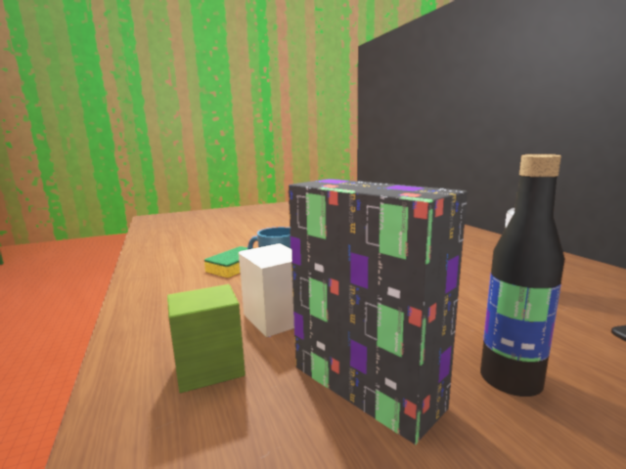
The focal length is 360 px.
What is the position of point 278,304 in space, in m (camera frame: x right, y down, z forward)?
(-0.045, 0.091, 0.474)

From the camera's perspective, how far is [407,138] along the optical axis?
121.9 centimetres

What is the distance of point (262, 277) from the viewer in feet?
1.485

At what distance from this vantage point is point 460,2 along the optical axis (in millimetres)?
948

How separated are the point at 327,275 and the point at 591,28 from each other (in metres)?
0.738

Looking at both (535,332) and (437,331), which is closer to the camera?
(437,331)

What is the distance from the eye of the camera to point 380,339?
0.309 m

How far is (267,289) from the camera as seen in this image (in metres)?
0.460

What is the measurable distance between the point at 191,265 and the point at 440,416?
22.53 inches

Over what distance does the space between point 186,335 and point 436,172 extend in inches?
37.22

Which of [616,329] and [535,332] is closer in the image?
[535,332]

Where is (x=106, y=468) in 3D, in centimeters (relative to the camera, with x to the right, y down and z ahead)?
(-16.6, 18.8, 29.2)

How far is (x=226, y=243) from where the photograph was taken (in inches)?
35.60

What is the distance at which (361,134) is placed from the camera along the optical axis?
1493 mm

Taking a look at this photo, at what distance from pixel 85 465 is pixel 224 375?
0.443 feet

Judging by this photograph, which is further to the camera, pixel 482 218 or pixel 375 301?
pixel 482 218

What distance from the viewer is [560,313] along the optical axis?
1.701 feet
